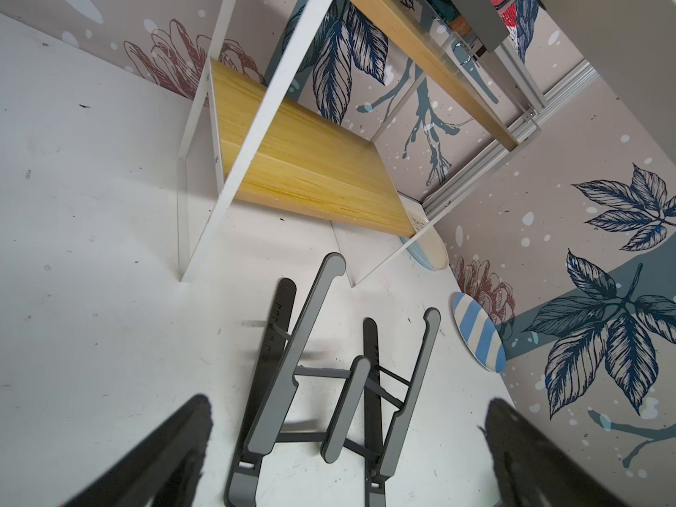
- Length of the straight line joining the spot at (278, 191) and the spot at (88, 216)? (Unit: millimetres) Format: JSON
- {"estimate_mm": 225}
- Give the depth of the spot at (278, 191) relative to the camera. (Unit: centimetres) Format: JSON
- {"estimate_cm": 29.0}
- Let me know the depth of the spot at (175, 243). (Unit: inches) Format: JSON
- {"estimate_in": 14.8}
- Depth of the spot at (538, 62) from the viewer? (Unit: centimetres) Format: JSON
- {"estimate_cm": 66.0}
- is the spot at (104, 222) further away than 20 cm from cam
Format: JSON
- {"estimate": true}
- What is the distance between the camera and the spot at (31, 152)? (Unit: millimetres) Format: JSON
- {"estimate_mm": 333}
